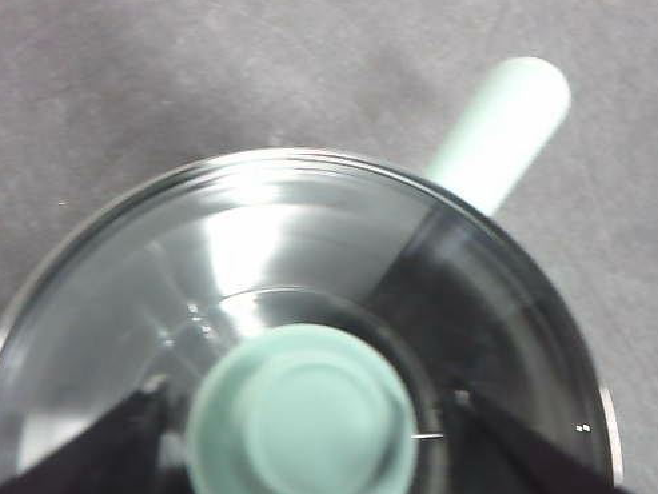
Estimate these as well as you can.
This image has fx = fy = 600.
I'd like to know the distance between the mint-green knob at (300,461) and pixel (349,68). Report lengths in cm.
28.9
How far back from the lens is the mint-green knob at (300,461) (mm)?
113
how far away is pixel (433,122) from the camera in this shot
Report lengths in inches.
14.0
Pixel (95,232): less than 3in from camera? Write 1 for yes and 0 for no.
0
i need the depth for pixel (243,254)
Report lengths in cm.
18.1
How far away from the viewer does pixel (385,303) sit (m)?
0.190
